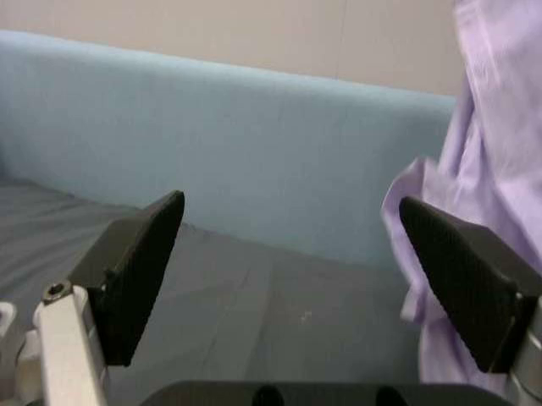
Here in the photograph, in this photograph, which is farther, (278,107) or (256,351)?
(278,107)

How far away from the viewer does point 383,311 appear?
57.1 cm

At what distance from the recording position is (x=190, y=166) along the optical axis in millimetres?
834

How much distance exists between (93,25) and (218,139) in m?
0.561

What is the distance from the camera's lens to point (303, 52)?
829 millimetres

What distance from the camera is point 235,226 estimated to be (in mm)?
848

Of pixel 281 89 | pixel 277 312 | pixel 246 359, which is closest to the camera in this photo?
pixel 246 359

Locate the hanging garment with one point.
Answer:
[500, 127]

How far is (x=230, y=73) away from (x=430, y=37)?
560mm

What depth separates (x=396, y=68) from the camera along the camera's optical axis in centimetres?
79.2

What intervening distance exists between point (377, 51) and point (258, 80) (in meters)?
0.352

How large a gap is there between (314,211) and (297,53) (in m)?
0.362

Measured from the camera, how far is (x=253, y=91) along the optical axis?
0.754 m

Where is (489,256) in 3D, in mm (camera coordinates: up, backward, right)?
(-13, -85, 69)

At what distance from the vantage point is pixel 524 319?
0.243 feet

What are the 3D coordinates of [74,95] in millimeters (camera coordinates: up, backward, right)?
(254, -858, -611)

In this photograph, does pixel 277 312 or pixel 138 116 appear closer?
pixel 277 312

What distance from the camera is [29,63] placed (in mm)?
864
